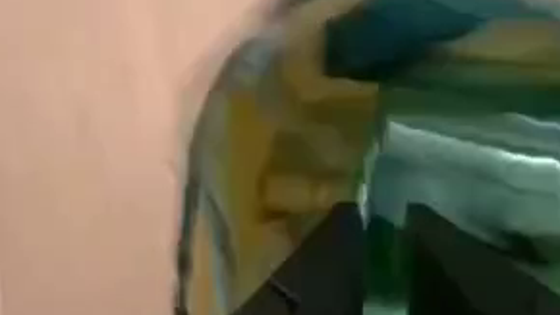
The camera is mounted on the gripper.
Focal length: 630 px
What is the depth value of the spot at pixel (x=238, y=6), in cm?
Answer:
29.7 cm
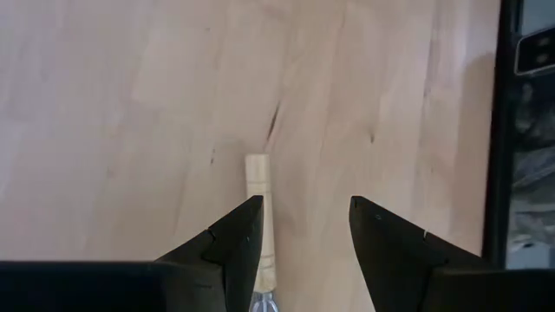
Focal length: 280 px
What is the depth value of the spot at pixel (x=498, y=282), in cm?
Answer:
4.1 cm
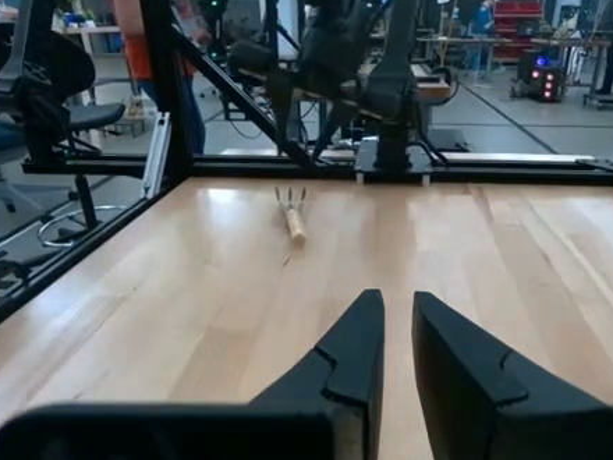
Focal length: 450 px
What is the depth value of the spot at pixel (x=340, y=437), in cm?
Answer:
3.7 cm
